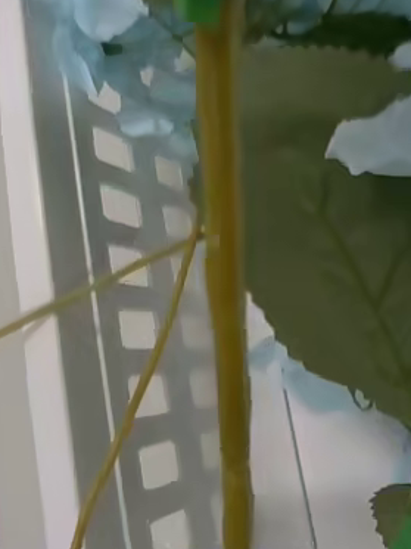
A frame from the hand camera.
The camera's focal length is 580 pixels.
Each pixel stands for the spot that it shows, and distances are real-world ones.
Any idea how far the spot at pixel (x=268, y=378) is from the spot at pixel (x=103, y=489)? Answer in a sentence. The distance of the spot at pixel (x=268, y=378) from the spot at pixel (x=103, y=489) is about 9.9cm.
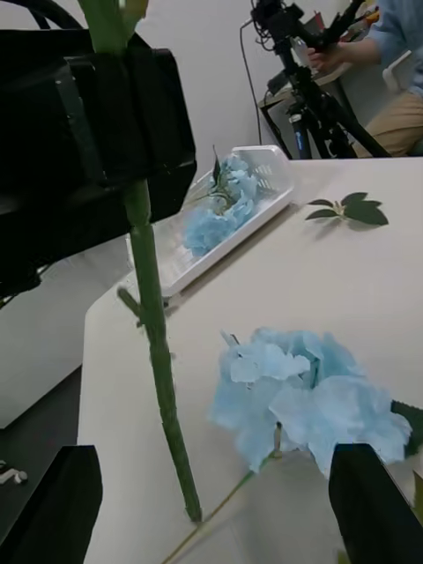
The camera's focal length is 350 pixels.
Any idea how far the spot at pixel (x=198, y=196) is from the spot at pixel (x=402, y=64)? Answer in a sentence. The distance of the spot at pixel (x=198, y=196) from the spot at pixel (x=402, y=64) is about 110.8cm.
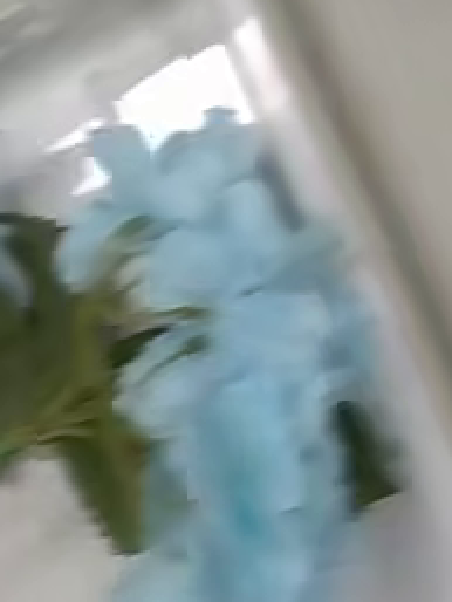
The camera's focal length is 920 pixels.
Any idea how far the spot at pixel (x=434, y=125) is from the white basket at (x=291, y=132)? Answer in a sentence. The distance of the spot at pixel (x=434, y=125) from the white basket at (x=291, y=132) is about 5.6cm.
